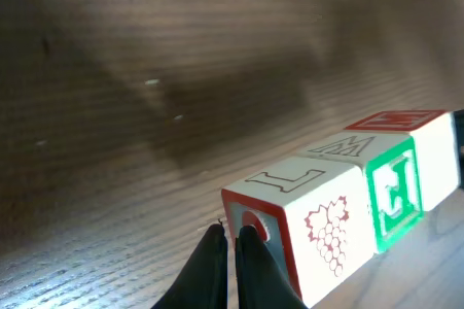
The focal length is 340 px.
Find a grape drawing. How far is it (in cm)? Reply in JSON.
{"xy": [325, 220], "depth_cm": 8.8}
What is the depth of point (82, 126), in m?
0.12
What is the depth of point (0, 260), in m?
0.10
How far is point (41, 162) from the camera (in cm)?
10.7
